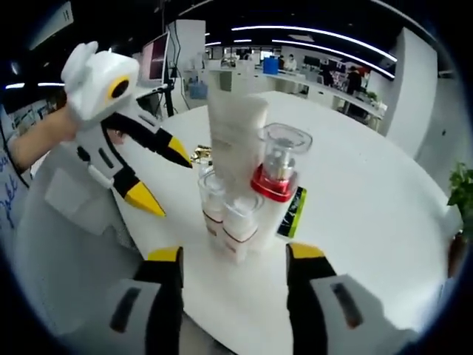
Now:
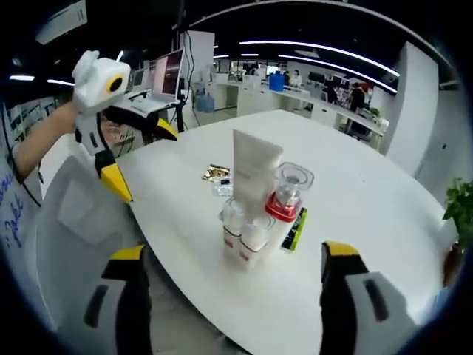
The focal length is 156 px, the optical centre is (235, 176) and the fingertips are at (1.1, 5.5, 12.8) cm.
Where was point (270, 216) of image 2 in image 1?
[258, 194]
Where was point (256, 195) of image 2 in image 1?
[238, 168]
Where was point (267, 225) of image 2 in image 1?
[253, 206]
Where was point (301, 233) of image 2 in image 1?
[300, 217]
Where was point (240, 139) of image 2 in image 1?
[215, 99]
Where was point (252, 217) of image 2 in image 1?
[233, 197]
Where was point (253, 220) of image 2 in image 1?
[234, 200]
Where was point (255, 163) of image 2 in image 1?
[234, 125]
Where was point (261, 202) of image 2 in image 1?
[245, 176]
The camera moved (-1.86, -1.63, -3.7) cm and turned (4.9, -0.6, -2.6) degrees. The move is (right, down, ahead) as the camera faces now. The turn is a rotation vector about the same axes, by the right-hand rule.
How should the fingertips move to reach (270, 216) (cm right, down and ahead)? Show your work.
Same point in image 1: (258, 194)
Lens distortion: too large to triangulate
Depth by eye ≈ 15.8 cm
Right of the camera ≈ 3.8 cm
Down from the camera ≈ 4.2 cm
Offset = (right, down, depth) − fingertips = (3.8, 4.2, 15.8) − (1.1, 5.5, 12.8) = (2.7, -1.3, 3.0) cm
Between the fingers? no
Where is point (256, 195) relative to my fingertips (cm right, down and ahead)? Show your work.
Same point in image 1: (238, 168)
Lens distortion: small
Corrected for the turn = (238, 168) rotated by (-4.9, 0.6, 2.6) degrees = (240, 182)
Disparity in x = 240 − 256 = -16 px
Pixels from centre = 240 − 235 = 5 px
Depth = (focal length × move right − pixels from centre × move ahead) ÷ disparity = (156 × (-1.86) − 5 × (-3.7)) ÷ (-16) = (-290.16 − (-18.5)) ÷ (-16) = -271.66 ÷ (-16) = 17.0 cm
Right of the camera = (x − centre x) × depth ÷ focal length = (256 − 235) × 17.0 ÷ 156 = 2.3 cm
Down from the camera = (y − centre y) × depth ÷ focal length = (195 − 176) × 17.0 ÷ 156 = 2.1 cm
Offset = (right, down, depth) − fingertips = (2.3, 2.1, 17.0) − (1.1, 5.5, 12.8) = (1.2, -3.4, 4.2) cm
Between the fingers? no
